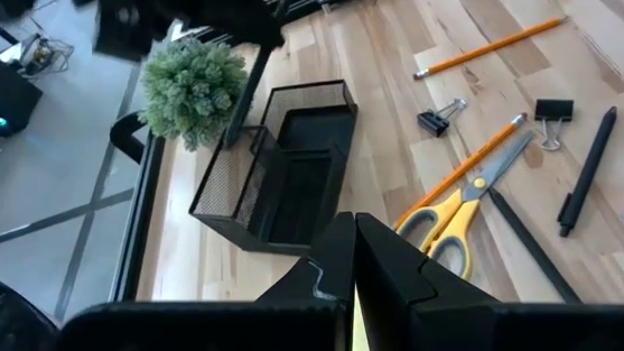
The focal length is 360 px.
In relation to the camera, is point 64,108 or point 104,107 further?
point 64,108

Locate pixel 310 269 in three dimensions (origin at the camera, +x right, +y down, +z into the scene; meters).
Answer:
(0.000, 0.018, 0.070)

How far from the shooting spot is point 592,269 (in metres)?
0.275

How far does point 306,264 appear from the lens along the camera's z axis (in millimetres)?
72

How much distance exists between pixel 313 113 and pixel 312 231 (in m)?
0.187

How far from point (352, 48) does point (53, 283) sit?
206.7cm

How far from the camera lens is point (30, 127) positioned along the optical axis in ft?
9.928

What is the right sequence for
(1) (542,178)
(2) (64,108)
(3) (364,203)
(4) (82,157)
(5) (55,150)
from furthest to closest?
(2) (64,108), (5) (55,150), (4) (82,157), (3) (364,203), (1) (542,178)

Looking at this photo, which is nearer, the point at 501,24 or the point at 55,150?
the point at 501,24

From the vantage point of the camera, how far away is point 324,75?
0.528 meters

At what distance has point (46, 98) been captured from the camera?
323.4cm

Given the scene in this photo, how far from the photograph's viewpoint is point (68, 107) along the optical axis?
2965 millimetres

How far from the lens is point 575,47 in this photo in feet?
1.260

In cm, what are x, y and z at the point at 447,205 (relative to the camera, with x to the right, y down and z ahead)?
(13.1, 2.9, 34.5)

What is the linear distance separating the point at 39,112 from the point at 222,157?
3.566m

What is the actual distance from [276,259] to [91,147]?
8.387 feet

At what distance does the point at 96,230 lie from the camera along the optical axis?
77.91 inches

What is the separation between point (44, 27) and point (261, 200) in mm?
5260

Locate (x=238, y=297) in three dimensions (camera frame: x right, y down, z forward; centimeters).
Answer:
(-7.8, 13.0, 39.1)

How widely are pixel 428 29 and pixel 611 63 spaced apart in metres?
0.219

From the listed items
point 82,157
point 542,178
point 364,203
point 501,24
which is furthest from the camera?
point 82,157

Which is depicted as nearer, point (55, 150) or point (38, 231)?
point (38, 231)

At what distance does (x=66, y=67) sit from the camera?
11.235 feet
